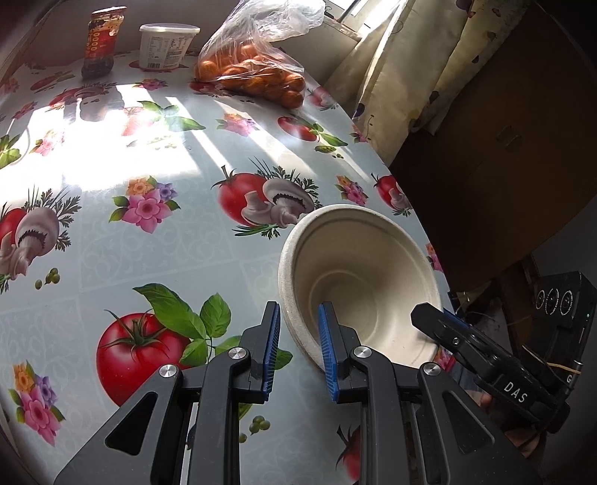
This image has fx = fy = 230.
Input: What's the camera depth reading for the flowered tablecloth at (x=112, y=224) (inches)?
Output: 5.1 inches
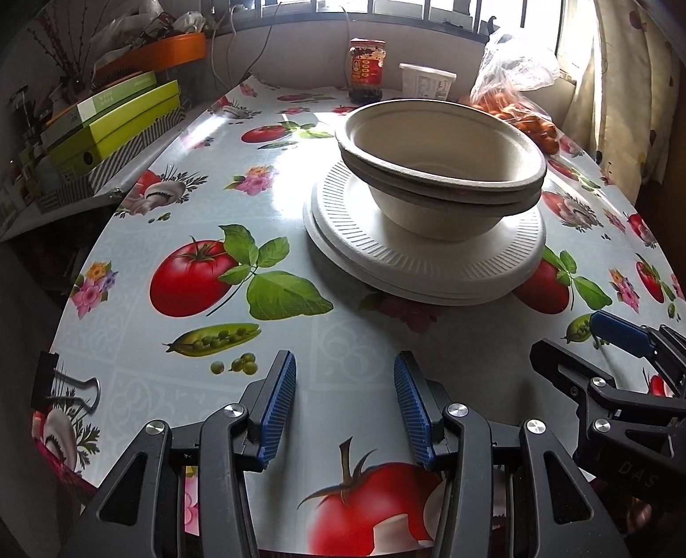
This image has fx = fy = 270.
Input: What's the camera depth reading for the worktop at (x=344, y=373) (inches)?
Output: 5.0 inches
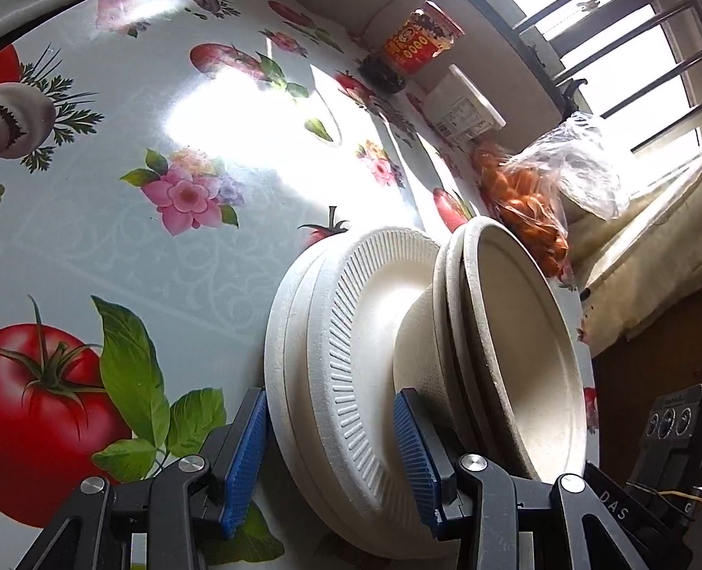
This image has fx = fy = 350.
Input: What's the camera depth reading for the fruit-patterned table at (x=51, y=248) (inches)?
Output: 3.6 inches
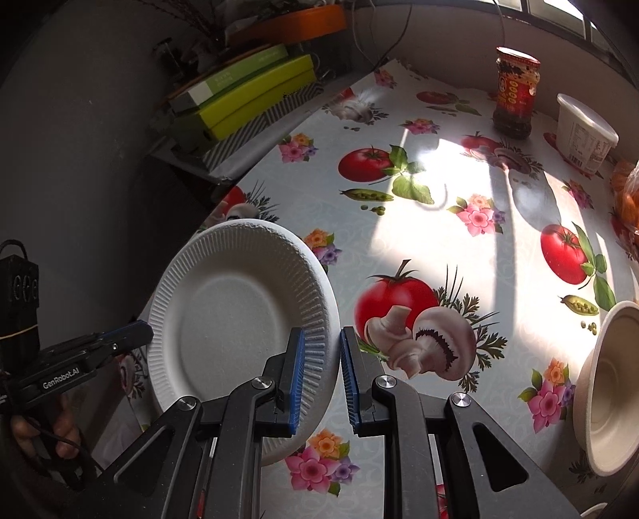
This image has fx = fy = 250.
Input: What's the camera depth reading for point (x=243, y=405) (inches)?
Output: 2.7 inches
